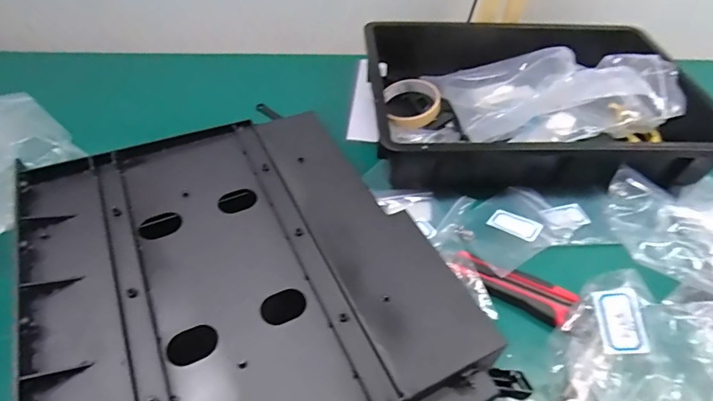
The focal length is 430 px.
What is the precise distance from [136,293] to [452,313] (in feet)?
0.771

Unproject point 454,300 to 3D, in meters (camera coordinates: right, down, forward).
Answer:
(0.073, 0.075, 0.321)

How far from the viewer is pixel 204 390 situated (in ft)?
0.910

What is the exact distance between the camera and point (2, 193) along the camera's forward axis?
49.0 centimetres

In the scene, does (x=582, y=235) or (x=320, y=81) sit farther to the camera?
(x=320, y=81)

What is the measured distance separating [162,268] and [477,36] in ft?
2.410

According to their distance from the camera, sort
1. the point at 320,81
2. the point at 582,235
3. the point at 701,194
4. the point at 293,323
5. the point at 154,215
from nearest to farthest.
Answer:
1. the point at 293,323
2. the point at 154,215
3. the point at 582,235
4. the point at 701,194
5. the point at 320,81

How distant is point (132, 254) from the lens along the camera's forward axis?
1.105 ft

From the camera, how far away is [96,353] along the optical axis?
0.289 meters

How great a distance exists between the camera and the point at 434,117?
583 mm

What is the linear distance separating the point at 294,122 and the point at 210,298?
0.703 feet

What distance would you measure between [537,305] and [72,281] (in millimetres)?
408

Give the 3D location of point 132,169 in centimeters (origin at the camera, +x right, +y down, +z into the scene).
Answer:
(-21.7, -3.0, 41.5)

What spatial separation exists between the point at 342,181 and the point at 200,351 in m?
0.189

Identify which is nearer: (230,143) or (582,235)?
(230,143)

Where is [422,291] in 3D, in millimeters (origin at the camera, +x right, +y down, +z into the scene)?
(51, 70, 327)

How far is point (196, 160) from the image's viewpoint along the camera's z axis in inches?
16.17

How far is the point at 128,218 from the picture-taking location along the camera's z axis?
1.200 feet

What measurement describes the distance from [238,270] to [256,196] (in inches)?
3.18

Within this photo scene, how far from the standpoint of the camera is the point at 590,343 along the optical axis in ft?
1.237

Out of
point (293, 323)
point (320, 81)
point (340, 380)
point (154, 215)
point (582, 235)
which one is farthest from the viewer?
point (320, 81)

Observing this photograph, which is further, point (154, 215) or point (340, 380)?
point (154, 215)

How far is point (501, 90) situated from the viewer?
0.556 meters
